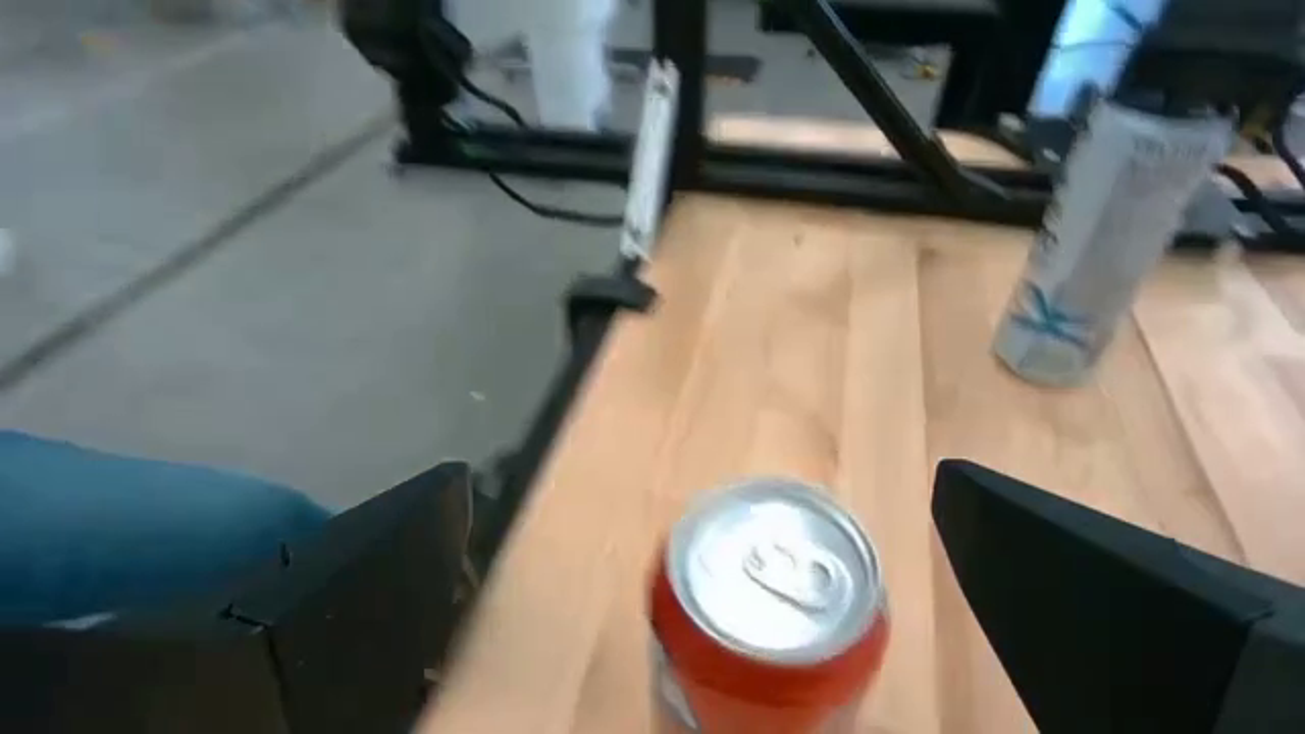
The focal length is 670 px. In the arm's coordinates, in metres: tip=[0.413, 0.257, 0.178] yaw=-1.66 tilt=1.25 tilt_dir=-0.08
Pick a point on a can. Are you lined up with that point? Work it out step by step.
Can: pixel (767, 600)
Spot straight below the gripper: (706, 695)
Offset right in the image: about 0.016 m
Offset up in the image: about 0.016 m
Image right, in the arm's axes = (cos(yaw), sin(yaw)) = (cos(-1.66), sin(-1.66)) = (-0.089, -0.996)
Image up, in the arm's axes = (-sin(yaw), cos(yaw)) = (0.996, -0.089)
Move = offset right * image right + offset up * image up = 0.016 * (-0.089, -0.996) + 0.016 * (0.996, -0.089) = (0.015, -0.017) m
New position = tip + move = (0.413, 0.257) + (0.015, -0.017) = (0.428, 0.240) m
Length of the move = sqrt(0.015^2 + (-0.017)^2) = 0.023 m
Lined up (within 0.02 m)? 0.023 >= 0.02, so no
